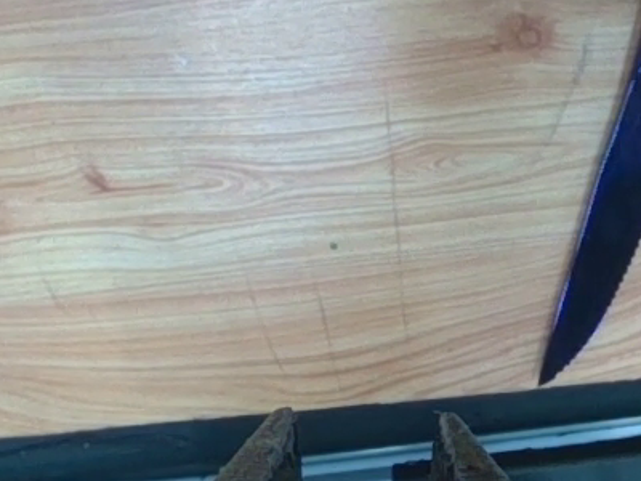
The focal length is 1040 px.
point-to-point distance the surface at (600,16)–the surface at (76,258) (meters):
0.173
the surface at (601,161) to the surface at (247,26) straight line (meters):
0.108
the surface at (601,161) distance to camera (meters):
0.301
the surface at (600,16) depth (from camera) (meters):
0.283
